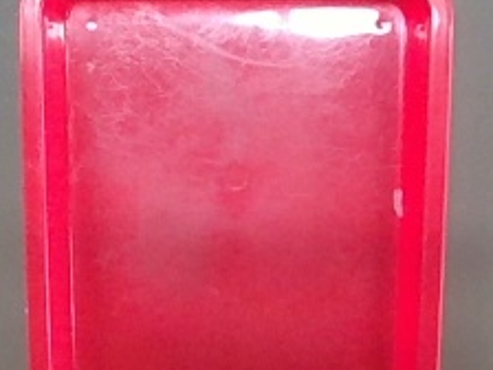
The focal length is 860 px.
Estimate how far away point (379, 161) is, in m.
0.560
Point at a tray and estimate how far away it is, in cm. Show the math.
Pixel: (234, 120)
Edges: (27, 215), (443, 215)
Size in pixels = 443 - 27 = 416 px
Physical size ≈ 26.4 cm
Depth = focal length * physical size / size in pixels = 860 * 26.4 / 416 = 54.6 cm
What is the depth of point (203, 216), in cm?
56.6
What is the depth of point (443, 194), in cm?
54.2
